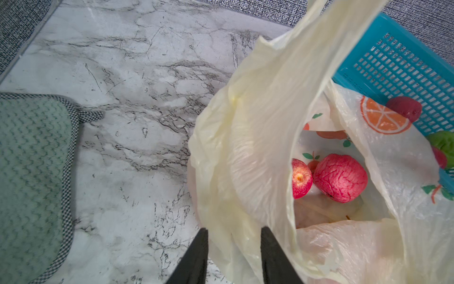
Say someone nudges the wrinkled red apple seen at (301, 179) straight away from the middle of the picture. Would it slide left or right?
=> right
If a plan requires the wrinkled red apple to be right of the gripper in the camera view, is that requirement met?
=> yes
